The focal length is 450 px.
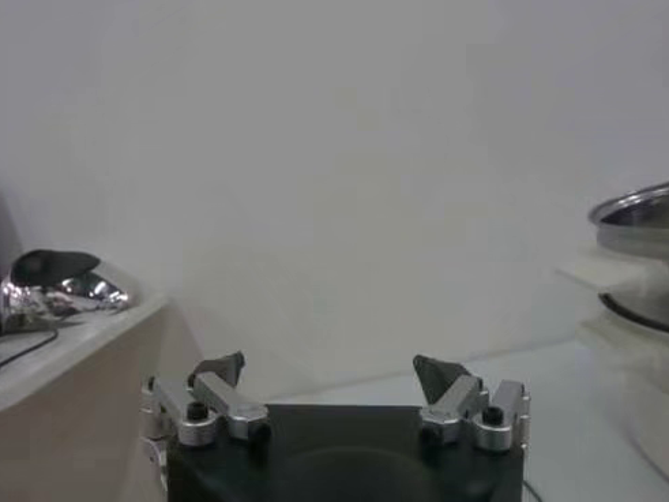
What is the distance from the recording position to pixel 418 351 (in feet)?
2.25

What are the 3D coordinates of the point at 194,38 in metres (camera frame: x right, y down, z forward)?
(-0.203, -0.306, 0.637)

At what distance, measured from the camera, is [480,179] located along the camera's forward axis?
2.094 feet

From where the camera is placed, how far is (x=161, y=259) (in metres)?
0.70

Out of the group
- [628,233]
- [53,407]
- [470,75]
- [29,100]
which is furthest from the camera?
[53,407]

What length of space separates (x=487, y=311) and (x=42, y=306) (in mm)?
649

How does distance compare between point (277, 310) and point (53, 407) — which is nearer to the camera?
point (277, 310)

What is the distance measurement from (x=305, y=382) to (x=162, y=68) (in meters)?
0.52

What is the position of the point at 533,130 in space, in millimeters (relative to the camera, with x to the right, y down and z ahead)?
(271, -164, 622)

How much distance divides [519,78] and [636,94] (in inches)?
5.96

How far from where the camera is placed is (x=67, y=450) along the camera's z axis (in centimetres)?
77.9

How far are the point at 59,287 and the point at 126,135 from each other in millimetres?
245

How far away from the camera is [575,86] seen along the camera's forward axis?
0.61 metres

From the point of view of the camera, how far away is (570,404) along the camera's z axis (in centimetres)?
51.0

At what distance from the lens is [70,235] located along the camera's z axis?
2.309 ft

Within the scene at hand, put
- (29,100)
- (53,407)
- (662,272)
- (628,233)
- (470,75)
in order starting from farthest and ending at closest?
(53,407) → (29,100) → (470,75) → (628,233) → (662,272)

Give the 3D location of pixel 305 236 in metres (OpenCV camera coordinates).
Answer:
(-0.044, -0.021, 0.673)

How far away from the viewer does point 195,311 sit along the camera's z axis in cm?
70.9

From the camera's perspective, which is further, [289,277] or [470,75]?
[289,277]

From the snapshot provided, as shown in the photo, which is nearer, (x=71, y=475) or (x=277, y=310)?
(x=277, y=310)

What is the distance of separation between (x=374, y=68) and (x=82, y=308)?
0.54m

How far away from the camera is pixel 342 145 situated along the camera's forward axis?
2.119ft

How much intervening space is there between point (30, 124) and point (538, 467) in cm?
82.0
